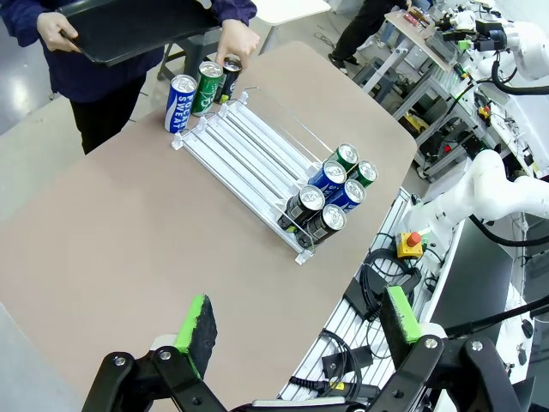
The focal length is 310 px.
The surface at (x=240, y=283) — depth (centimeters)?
about 57.3 centimeters
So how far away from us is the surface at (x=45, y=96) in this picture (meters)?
about 1.463 meters
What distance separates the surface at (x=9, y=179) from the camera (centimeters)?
about 119.2 centimeters
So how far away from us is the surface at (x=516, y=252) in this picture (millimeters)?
about 2600 millimeters
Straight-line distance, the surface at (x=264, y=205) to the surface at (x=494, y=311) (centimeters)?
about 99.0 centimeters
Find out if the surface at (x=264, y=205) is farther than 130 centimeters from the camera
no
